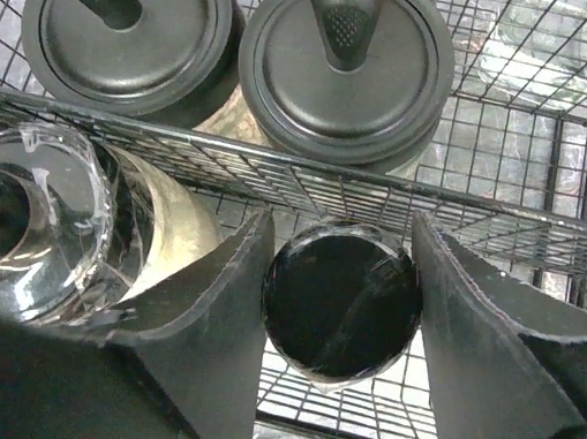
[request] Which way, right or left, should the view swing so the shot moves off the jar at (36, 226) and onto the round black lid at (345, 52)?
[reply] right
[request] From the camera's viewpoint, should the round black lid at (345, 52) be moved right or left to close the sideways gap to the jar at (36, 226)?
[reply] left
